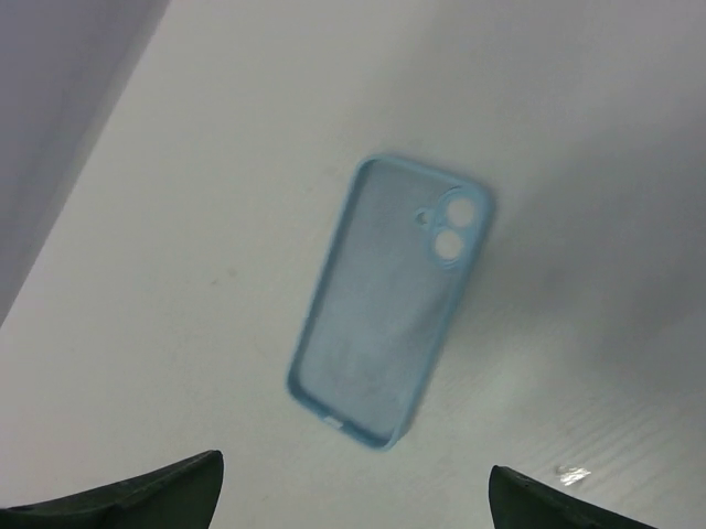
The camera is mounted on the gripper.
<question>Estimate depth: the spot at pixel (558, 238). A rough figure will do. Reply in plain English.</question>
<answer>About 189 mm from the camera.</answer>
<question>How far away from the viewer does the spot at pixel (414, 187) sit? A rough figure will do. Reply in plain English.</question>
<answer>Around 212 mm.</answer>
<question>Depth reading at the spot at pixel (81, 150)? A rough figure will do. Reply in plain English.</question>
<answer>Roughly 321 mm.</answer>
<question>How far into the scene is the spot at pixel (499, 67), counting from the camera? A rough figure will do. Reply in plain English.</question>
<answer>Roughly 187 mm from the viewpoint.</answer>
